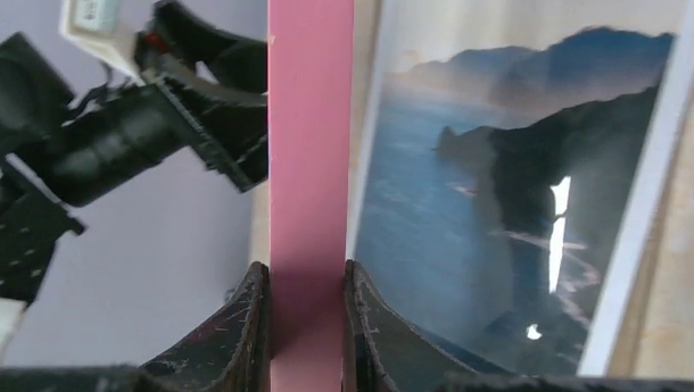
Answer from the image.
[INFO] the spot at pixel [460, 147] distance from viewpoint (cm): 46
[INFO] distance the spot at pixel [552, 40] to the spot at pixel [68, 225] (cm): 38
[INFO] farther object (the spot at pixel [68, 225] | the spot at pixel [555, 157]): spot at pixel [555, 157]
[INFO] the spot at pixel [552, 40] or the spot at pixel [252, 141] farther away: spot at pixel [552, 40]
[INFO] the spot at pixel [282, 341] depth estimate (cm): 8
